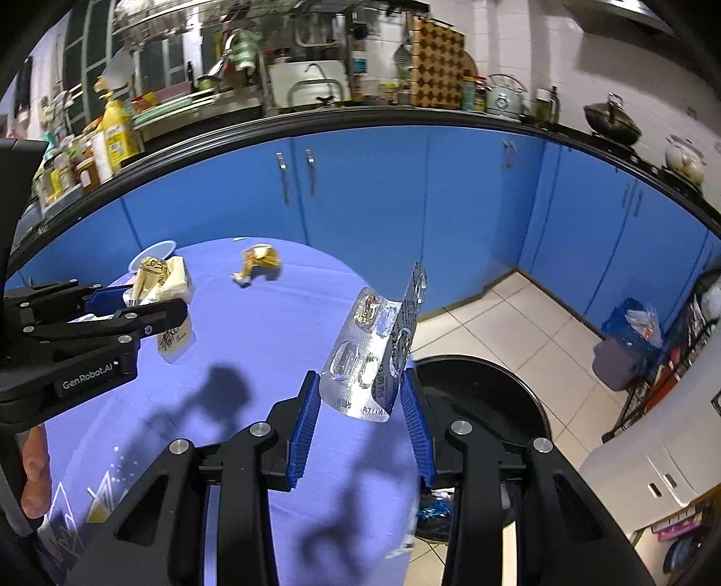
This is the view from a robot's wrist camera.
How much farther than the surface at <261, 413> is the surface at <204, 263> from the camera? 18.7 cm
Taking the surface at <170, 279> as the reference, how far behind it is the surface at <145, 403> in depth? 6.0 cm
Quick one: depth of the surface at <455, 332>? 105.4 cm
